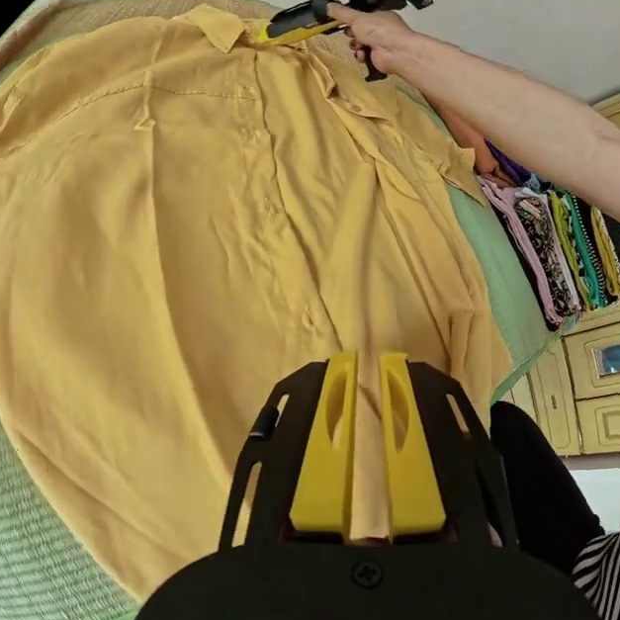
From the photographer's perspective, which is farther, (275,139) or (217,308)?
(275,139)

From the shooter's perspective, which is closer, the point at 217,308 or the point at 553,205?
the point at 217,308

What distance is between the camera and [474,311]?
31.4cm

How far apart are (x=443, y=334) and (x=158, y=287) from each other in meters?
0.27

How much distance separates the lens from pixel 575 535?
166mm

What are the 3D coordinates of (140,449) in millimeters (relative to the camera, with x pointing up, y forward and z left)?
(-74, 137, 104)

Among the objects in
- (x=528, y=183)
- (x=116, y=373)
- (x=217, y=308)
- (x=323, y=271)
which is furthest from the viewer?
(x=528, y=183)

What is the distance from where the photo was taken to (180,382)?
0.16 metres

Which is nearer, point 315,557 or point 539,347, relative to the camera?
point 315,557

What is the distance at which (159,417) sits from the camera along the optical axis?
149 mm

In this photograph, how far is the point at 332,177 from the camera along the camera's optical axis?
302 mm

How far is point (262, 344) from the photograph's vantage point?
0.646 feet

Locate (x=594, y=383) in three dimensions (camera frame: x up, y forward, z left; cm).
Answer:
(-30.5, 89.6, -144.7)

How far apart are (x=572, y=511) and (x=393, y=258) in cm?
42.2

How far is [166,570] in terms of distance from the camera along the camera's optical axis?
109 millimetres

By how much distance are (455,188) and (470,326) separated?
34.6 centimetres

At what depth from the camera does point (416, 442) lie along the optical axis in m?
0.07

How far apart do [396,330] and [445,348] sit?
0.07 metres

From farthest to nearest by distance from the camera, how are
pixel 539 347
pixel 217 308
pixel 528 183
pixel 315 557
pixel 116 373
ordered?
pixel 528 183 → pixel 539 347 → pixel 217 308 → pixel 116 373 → pixel 315 557

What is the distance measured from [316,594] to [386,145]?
1.568ft

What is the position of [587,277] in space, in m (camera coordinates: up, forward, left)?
(0.120, 0.457, -0.654)

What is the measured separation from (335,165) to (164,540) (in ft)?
1.23

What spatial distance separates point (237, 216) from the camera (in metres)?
0.23
